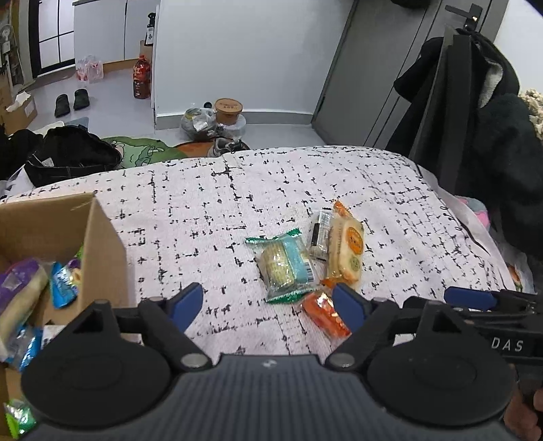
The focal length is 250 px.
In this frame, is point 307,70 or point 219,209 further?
point 307,70

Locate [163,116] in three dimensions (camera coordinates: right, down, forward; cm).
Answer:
(-53.9, -56.3, 112.2)

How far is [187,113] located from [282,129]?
57.4cm

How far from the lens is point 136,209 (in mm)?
271

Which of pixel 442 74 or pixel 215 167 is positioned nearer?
pixel 215 167

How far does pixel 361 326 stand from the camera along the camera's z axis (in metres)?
0.077

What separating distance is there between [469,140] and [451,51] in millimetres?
191

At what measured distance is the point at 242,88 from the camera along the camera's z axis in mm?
1183

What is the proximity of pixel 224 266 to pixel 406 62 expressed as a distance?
1092 millimetres

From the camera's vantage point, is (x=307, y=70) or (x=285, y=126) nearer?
(x=307, y=70)

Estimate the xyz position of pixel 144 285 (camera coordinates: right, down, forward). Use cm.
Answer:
(-12.3, 5.8, 22.2)

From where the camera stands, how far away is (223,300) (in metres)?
0.232

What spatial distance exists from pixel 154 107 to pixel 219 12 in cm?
58.5

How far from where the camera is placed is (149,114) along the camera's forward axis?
121.8 cm

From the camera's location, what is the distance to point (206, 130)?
1.081 m

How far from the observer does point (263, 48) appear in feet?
3.358

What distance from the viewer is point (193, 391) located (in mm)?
47

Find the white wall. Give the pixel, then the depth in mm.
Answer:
[238,51], 1008 mm
